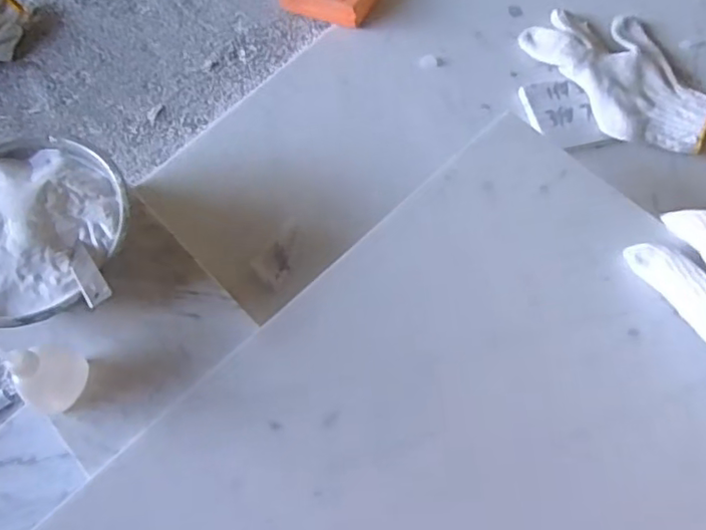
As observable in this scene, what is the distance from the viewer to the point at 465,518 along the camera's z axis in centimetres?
37.5

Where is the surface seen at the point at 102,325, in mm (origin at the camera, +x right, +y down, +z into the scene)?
(-182, 44, 410)

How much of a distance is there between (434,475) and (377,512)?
0.04 metres

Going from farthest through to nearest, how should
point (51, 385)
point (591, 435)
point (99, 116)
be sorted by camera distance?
point (99, 116)
point (591, 435)
point (51, 385)

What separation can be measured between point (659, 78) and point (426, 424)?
0.41 meters

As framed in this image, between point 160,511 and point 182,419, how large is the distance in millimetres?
58

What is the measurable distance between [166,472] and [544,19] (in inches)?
21.66

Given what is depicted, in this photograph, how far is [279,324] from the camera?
411mm

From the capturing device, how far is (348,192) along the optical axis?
0.55 m

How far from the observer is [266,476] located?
36.7 centimetres

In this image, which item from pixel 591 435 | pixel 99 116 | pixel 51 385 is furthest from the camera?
pixel 99 116

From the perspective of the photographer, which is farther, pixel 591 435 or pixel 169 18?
pixel 169 18

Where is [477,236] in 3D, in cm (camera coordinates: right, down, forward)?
(8.6, -2.0, 43.3)

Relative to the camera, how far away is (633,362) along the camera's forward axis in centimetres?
41.7

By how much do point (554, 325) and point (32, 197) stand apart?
0.37 m

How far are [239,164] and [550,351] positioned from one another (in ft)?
1.00

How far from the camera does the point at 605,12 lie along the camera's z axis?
25.03 inches

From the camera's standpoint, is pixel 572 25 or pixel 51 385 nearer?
pixel 51 385

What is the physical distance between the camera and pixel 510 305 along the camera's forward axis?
0.42 m

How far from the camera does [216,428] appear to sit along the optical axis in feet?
1.24

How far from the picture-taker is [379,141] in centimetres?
56.9

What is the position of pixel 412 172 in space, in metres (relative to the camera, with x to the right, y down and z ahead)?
(0.053, -0.086, 0.562)
